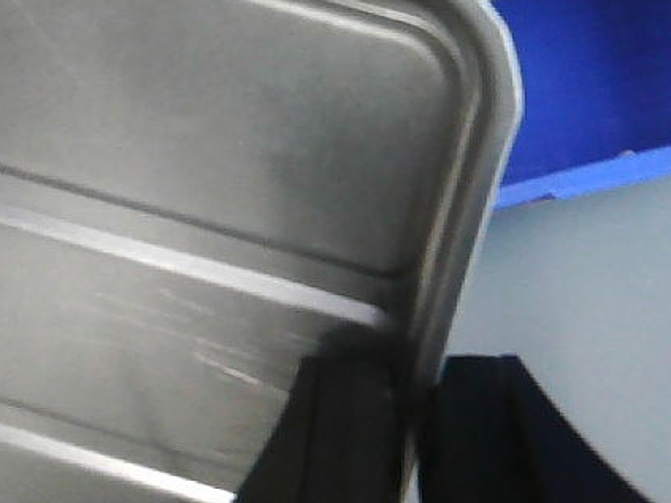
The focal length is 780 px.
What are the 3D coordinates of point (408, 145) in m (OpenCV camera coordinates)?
(0.011, -0.016, 0.116)

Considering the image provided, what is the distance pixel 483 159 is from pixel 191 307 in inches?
2.19

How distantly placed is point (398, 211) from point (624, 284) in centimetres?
87.9

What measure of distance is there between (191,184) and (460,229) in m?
0.043

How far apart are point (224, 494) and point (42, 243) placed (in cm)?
6.2

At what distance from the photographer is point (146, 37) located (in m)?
0.116

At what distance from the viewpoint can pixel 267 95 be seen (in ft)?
0.377

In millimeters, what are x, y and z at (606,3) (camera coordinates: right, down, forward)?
(332, -304, 925)

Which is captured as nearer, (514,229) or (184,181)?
(184,181)

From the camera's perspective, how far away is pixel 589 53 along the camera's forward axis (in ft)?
3.123

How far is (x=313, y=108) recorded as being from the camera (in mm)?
114

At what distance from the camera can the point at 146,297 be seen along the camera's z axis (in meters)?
0.134

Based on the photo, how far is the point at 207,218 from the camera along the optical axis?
0.126m

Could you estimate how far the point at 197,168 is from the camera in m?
0.123

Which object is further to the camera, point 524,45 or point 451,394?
point 524,45

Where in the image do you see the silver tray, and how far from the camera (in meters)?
(165, 130), 0.122 meters

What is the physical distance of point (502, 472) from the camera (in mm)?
91
